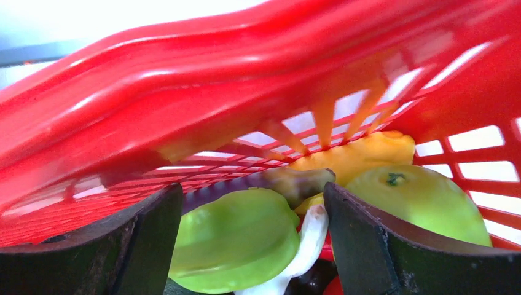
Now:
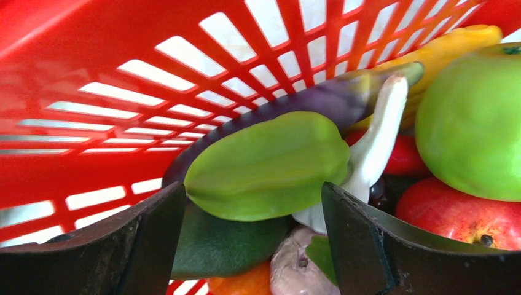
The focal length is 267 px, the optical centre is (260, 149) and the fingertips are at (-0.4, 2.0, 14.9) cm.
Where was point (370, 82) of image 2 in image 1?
[288, 184]
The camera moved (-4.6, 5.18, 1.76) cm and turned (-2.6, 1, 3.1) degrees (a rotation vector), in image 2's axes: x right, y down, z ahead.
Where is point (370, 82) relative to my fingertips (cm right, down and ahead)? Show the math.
Same point in image 1: (288, 184)
Lens distortion: small
Corrected for the turn = (288, 184) rotated by (2.6, -1, -3.1) degrees = (285, 170)
Disparity in y = 170 - 82 = 88 px
Pixels from centre = 170 - 149 = 21 px
Depth = (focal length * move down - pixels from centre * move ahead) / disparity = (267 * 5.18 - 21 * 1.76) / 88 = (1383.06 - 36.96) / 88 = 1346.1 / 88 = 15.3 cm
Right of the camera = (x - centre x) * depth / focal length = (370 - 260) * 15.3 / 267 = 6.3 cm
Down from the camera = (y - centre y) * depth / focal length = (82 - 149) * 15.3 / 267 = -3.8 cm
Offset = (right, down, depth) - fingertips = (6.3, -3.8, 15.3) - (-0.4, 2.0, 14.9) = (6.7, -5.8, 0.4) cm
Would the fingertips close on that exact spot? no
